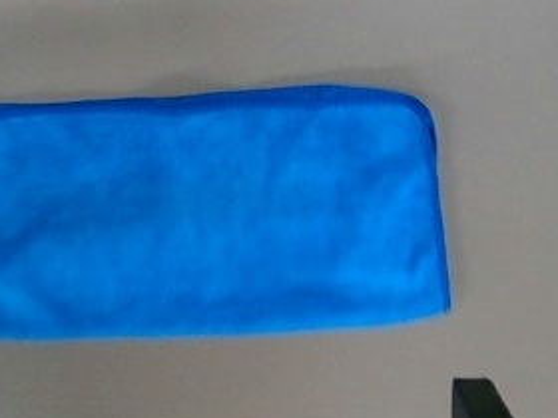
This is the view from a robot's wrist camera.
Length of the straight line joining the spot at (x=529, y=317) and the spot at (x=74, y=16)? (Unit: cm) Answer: 32.5 centimetres
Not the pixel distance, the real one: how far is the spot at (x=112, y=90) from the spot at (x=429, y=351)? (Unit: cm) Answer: 25.1 centimetres
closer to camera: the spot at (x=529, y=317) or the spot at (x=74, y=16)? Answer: The spot at (x=74, y=16)
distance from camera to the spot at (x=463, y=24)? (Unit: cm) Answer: 42.0 centimetres
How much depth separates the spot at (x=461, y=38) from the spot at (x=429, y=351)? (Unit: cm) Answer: 7.0 centimetres
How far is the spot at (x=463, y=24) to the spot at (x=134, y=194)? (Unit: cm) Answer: 21.2 centimetres
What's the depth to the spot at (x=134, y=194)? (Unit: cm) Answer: 45.5 centimetres
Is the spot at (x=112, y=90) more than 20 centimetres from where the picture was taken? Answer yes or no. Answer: Yes
